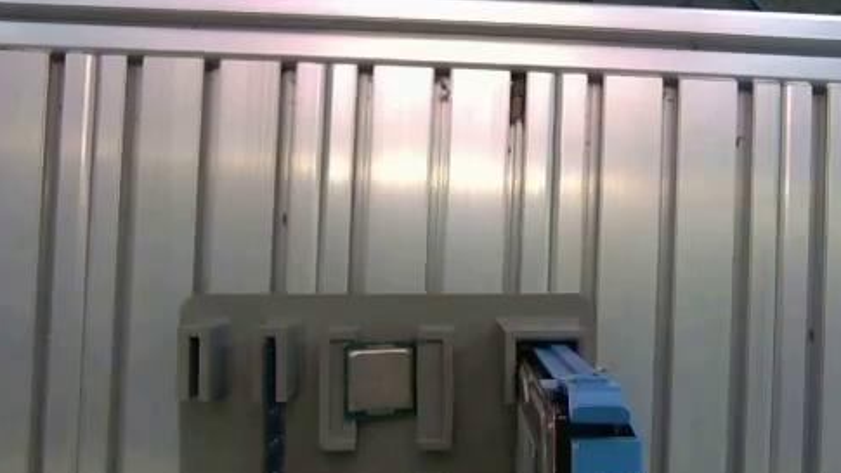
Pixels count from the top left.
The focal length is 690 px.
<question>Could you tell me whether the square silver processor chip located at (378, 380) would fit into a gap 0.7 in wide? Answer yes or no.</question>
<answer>No.</answer>
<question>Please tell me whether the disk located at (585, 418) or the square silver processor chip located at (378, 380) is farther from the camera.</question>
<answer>The square silver processor chip lies farther out.</answer>
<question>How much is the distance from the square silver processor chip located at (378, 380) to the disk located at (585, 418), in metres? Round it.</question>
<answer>Just about 0.16 m.</answer>
